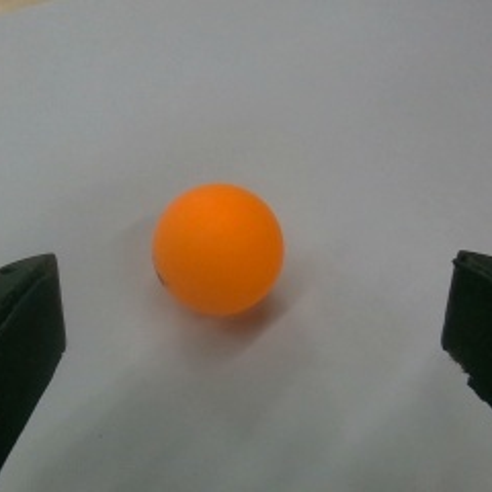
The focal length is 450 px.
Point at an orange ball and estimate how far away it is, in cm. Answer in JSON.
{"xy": [218, 249], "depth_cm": 12.2}
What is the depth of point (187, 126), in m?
0.202
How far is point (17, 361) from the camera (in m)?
0.074
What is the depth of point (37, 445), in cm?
12.1
